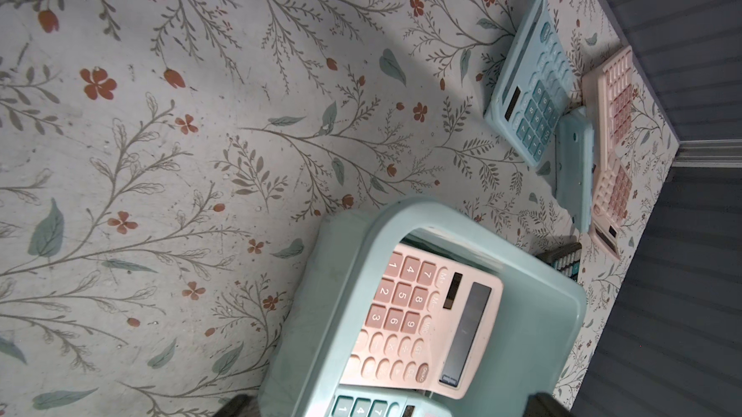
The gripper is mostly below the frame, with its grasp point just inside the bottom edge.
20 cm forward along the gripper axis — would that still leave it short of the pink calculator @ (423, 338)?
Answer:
No.
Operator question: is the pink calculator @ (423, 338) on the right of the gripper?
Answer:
Yes.
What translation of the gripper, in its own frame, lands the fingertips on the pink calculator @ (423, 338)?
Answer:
Right by 3.2 cm, down by 9.4 cm, forward by 13.0 cm.
